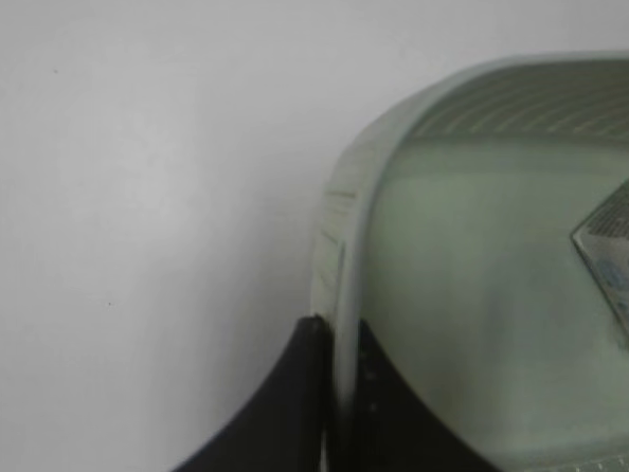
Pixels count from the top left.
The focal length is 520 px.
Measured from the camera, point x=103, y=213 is 23.5 centimeters away.
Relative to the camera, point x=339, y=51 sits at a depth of 24.9 centimeters.
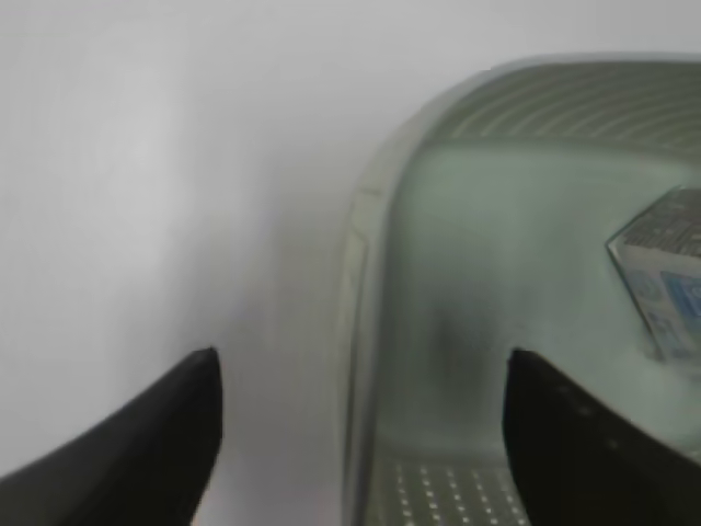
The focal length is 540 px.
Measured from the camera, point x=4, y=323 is 16.5 centimeters away.
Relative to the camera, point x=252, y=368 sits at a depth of 18.4 centimeters.
